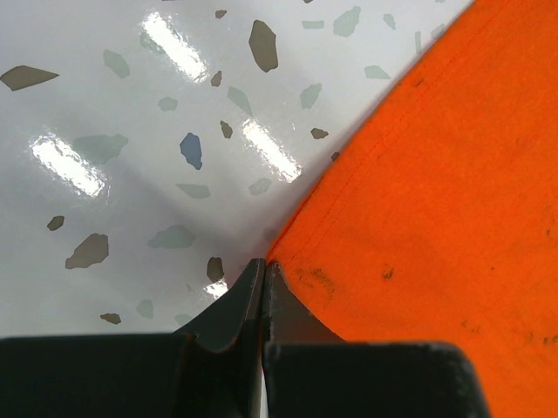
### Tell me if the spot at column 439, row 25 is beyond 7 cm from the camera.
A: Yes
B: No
A

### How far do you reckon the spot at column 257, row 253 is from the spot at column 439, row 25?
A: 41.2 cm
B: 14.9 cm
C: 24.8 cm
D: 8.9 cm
B

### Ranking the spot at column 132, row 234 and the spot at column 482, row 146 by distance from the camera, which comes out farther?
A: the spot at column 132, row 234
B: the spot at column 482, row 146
B

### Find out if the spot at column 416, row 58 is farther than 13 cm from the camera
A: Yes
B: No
A

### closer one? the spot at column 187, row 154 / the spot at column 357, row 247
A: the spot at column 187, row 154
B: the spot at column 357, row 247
A

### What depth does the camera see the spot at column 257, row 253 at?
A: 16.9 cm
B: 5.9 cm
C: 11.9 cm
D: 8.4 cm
A

